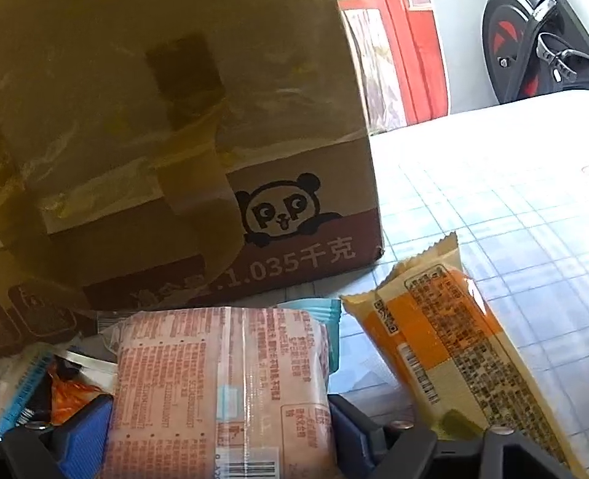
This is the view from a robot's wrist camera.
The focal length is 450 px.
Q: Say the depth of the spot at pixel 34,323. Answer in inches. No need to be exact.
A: 10
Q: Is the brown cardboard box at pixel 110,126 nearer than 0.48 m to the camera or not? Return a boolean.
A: true
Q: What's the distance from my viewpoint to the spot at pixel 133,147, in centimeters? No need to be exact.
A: 21
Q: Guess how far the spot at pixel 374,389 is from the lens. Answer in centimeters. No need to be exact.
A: 20
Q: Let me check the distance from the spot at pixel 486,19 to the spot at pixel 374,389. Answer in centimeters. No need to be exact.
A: 155
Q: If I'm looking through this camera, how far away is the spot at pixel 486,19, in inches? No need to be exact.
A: 53
